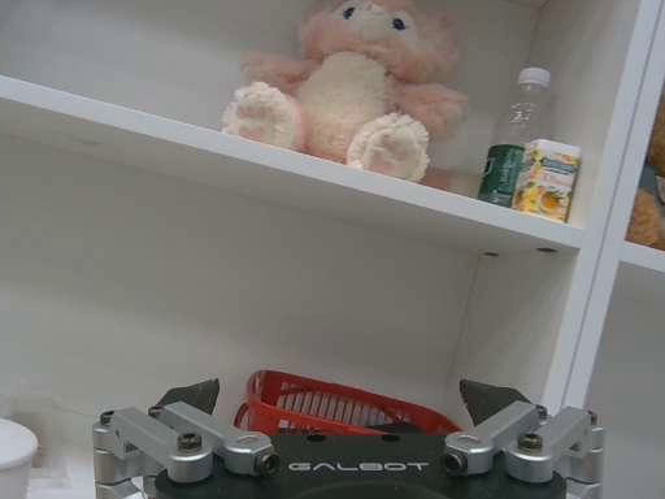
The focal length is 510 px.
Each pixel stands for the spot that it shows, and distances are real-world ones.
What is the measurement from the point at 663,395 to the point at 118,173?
0.80 meters

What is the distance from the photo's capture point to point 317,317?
665 millimetres

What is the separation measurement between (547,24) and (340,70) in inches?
11.90

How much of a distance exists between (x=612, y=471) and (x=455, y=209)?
504 mm

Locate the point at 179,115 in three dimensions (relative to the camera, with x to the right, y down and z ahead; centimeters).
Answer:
(-19.8, -17.4, 65.8)

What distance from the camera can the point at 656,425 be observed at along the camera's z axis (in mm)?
701

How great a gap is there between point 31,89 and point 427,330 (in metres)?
0.52

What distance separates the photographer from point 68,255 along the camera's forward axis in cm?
64.2

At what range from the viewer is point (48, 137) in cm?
56.8

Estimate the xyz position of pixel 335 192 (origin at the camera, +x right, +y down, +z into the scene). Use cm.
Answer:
(0.3, -5.3, 47.9)

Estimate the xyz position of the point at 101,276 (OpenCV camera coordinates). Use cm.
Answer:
(-29.8, 3.4, 64.4)

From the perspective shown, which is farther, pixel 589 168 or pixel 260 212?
pixel 260 212

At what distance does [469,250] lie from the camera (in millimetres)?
650

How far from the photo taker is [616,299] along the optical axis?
702 mm

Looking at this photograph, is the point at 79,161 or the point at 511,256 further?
the point at 79,161

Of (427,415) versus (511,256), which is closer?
(511,256)

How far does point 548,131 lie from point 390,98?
0.18 meters

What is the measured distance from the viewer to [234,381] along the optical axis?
65.1 cm

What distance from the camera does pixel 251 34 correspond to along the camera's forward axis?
669 mm

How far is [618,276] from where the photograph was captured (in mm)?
551

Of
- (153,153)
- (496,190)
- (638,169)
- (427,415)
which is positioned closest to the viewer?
(638,169)

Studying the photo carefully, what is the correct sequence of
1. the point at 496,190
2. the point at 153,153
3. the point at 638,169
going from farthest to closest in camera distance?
the point at 496,190 > the point at 153,153 > the point at 638,169

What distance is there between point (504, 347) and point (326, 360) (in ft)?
0.76
